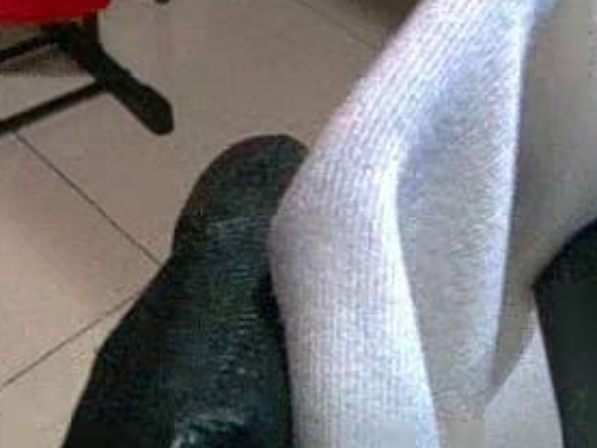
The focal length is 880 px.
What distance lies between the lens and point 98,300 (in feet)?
3.293

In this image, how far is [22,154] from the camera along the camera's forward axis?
113.9cm

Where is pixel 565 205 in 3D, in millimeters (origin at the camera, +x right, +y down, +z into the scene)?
(23, -2, 74)

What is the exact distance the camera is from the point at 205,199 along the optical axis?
71 millimetres

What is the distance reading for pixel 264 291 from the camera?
65 mm

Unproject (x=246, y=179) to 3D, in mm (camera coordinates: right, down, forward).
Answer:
(-4, -4, 71)

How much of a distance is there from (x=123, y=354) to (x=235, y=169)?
0.018 metres

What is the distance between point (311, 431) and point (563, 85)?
3.3 cm

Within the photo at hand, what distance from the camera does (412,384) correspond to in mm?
63

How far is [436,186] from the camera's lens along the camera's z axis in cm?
6.7

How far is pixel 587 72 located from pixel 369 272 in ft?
0.080

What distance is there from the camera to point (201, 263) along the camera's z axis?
0.065m

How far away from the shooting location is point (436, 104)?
0.064 meters

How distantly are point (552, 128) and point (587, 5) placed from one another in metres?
0.010

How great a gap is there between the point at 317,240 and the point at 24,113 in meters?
1.182

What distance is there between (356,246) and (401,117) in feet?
0.033

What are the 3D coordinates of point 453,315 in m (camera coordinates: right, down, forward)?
(0.013, 0.008, 0.075)

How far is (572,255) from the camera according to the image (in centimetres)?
7.5
